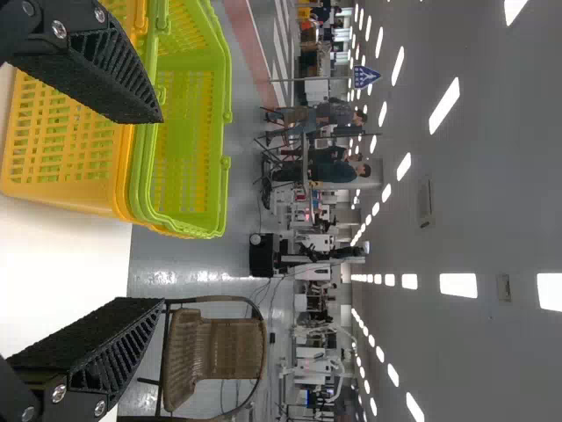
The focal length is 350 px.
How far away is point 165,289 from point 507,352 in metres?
3.09

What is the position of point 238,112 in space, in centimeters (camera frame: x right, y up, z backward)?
(-56.9, 117.8, -424.0)

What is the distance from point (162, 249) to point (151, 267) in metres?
0.18

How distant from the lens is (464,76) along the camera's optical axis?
4.10 m

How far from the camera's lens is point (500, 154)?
3.31 metres

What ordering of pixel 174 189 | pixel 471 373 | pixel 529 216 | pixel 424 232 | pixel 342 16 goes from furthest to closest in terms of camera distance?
pixel 342 16
pixel 424 232
pixel 471 373
pixel 529 216
pixel 174 189

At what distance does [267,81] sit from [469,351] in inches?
193.73

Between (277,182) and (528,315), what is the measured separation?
4.21 m

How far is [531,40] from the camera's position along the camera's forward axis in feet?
9.26

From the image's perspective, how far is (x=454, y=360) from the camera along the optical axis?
439.6 centimetres

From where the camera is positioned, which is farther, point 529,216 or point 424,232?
point 424,232

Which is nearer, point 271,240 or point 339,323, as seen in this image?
point 271,240

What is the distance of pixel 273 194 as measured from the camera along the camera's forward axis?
20.733 ft

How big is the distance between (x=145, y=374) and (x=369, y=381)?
7.32m

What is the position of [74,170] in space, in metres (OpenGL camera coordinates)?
(-0.238, 0.043, -0.387)

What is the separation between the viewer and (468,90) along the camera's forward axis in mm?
3993

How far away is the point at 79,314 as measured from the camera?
56.3cm

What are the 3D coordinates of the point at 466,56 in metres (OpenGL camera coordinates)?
(2.144, 1.800, -4.046)

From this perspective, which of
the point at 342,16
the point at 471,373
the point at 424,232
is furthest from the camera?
the point at 342,16

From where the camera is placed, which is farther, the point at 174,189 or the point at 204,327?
the point at 204,327

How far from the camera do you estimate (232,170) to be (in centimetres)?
390.6

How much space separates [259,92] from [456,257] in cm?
375.8

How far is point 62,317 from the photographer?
20.77 inches
